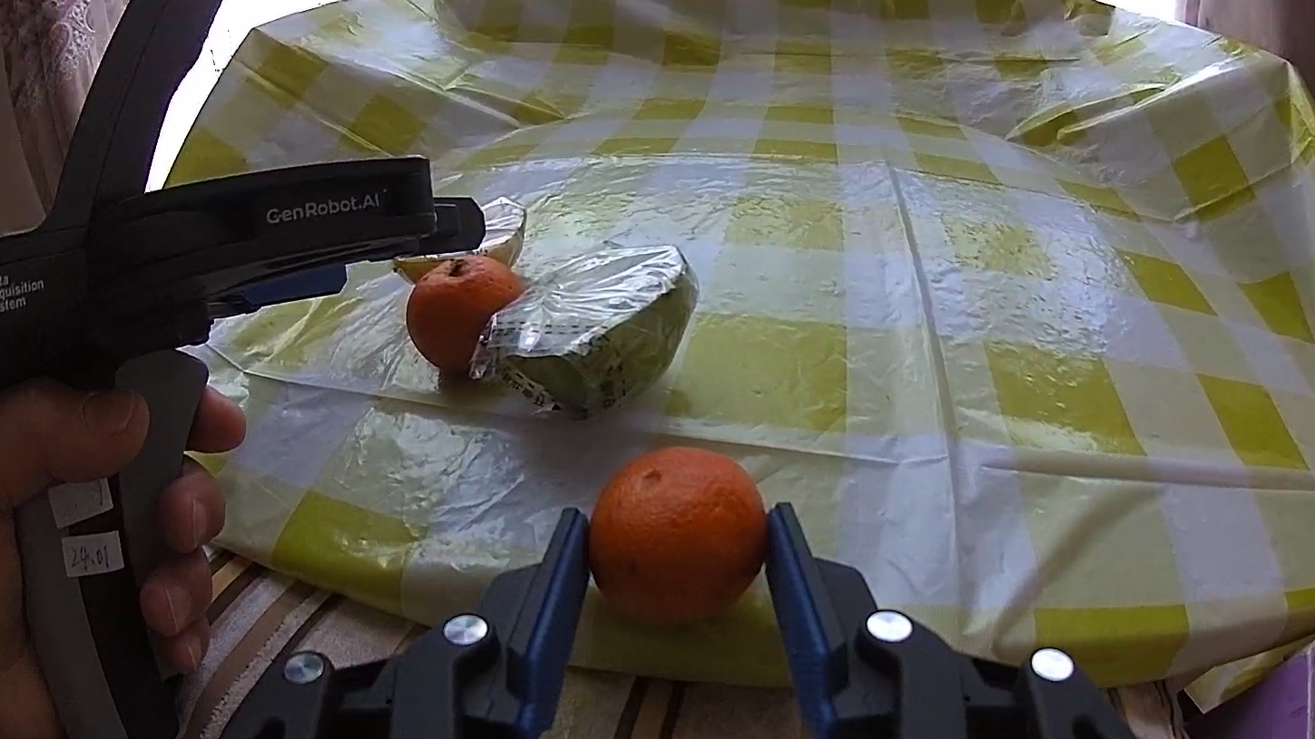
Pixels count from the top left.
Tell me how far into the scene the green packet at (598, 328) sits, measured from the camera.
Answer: About 14.2 cm
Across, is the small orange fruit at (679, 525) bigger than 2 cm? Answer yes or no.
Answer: Yes
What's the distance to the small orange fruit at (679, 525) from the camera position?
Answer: About 10.1 cm
